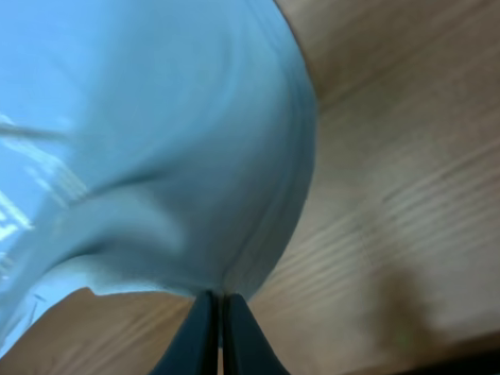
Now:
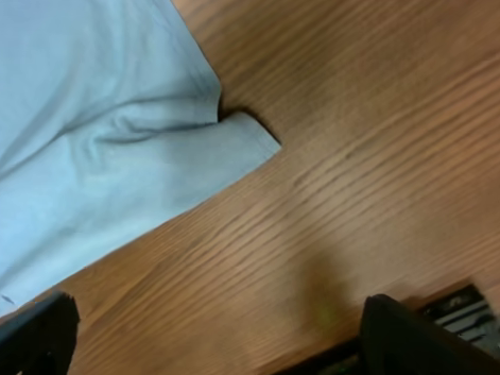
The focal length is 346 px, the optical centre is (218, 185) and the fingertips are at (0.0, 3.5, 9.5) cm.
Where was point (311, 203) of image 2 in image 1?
[400, 219]
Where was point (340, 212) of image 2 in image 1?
[429, 232]
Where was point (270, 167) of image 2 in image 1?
[361, 180]
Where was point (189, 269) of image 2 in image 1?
[274, 270]
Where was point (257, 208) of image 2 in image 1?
[344, 220]
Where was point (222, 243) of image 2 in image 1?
[307, 250]
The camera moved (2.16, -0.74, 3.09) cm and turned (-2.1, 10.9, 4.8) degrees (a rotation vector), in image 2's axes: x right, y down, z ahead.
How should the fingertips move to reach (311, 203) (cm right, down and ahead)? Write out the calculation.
In image 1: (400, 219)
Lens distortion: small, but the point shifts too little to triangulate reliably
Depth by eye ~ 28.9 cm
Right of the camera = (x - centre x) * depth / focal length = (311 - 218) * 28.9 / 346 = 7.8 cm
Down from the camera = (y - centre y) * depth / focal length = (203 - 185) * 28.9 / 346 = 1.5 cm
Offset = (right, down, depth) - fingertips = (7.8, 1.5, 28.9) - (0.0, 3.5, 9.5) = (7.8, -2.0, 19.4) cm
Between the fingers? no
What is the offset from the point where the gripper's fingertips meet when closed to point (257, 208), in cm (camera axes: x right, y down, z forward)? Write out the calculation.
In image 1: (344, 220)
Lens distortion: small, but the point shifts too little to triangulate reliably
Depth by eye ~ 29.1 cm
Right of the camera = (x - centre x) * depth / focal length = (257 - 218) * 29.1 / 346 = 3.3 cm
Down from the camera = (y - centre y) * depth / focal length = (208 - 185) * 29.1 / 346 = 1.9 cm
Offset = (right, down, depth) - fingertips = (3.3, 1.9, 29.1) - (0.0, 3.5, 9.5) = (3.3, -1.6, 19.6) cm
Between the fingers? no
